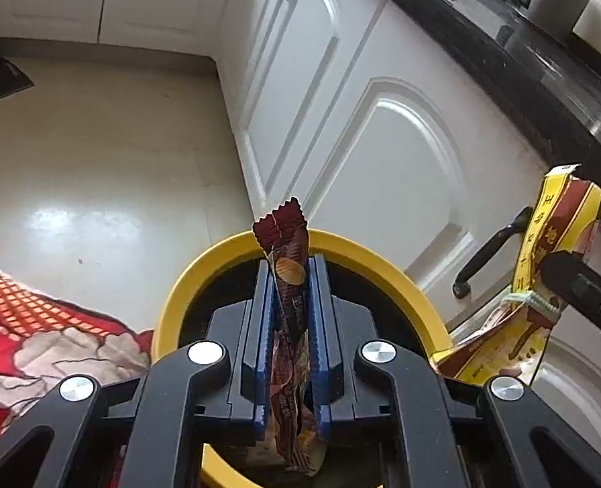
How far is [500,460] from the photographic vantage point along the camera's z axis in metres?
0.062

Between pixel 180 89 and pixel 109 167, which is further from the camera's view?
pixel 180 89

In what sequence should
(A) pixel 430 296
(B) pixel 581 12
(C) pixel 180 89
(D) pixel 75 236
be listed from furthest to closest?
(C) pixel 180 89 → (D) pixel 75 236 → (B) pixel 581 12 → (A) pixel 430 296

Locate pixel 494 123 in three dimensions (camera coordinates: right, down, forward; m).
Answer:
(0.190, -0.111, 0.357)

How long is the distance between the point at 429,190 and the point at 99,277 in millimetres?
705

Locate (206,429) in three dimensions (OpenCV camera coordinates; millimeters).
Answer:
(-18, 37, 74)

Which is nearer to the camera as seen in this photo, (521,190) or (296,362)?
(296,362)

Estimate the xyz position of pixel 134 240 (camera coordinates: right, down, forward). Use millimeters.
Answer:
(-387, 1, 916)

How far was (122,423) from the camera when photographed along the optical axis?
0.071 meters

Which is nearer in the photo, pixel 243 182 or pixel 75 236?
pixel 75 236

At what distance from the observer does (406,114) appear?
0.472 m

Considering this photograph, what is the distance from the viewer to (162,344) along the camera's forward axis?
0.924 ft

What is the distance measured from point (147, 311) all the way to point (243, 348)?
80.9 cm

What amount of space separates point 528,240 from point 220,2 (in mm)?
1316

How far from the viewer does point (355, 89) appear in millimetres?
572

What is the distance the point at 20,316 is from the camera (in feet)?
0.658

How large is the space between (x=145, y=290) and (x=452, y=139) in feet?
2.296

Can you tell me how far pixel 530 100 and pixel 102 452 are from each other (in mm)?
350

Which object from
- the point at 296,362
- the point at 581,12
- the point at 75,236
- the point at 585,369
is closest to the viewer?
the point at 296,362

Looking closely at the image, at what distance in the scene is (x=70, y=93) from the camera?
43.75 inches

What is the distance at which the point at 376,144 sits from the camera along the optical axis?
53.3 centimetres

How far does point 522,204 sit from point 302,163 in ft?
1.502

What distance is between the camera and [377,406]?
0.077m
